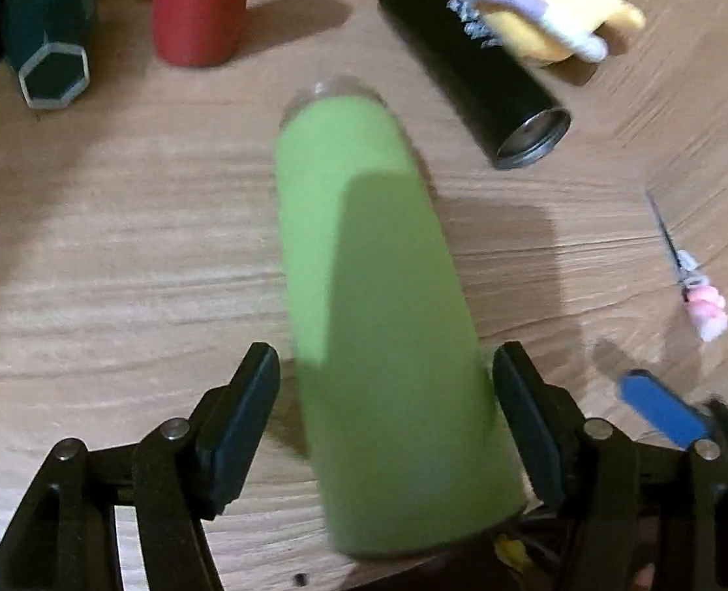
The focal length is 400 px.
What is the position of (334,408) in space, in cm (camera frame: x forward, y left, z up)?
(11.0, 0.8, -3.2)

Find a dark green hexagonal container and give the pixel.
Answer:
[52, 35]

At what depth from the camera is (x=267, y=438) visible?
5.76 inches

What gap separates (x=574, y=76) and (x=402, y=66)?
268 millimetres

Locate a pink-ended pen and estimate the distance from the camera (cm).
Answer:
(691,283), 27.7 cm

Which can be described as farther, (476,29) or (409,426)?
(476,29)

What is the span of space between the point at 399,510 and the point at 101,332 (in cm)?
13.2

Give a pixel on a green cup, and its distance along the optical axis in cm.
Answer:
(381,322), 11.2 cm

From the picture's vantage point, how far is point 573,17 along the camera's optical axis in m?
0.28

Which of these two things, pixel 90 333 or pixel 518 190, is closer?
pixel 90 333

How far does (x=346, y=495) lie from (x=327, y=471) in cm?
1.0

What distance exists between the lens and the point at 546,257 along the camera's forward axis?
0.24 metres

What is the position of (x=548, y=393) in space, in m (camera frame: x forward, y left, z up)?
(0.088, -0.044, -0.025)

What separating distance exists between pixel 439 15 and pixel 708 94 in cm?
27.8

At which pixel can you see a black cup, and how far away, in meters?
(470, 64), 0.229 meters

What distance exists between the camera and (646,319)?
0.25 metres

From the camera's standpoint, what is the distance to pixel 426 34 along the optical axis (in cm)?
24.9

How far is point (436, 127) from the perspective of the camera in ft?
0.84

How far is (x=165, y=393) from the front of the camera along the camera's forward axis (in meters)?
0.14

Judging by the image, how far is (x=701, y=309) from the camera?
26.1cm
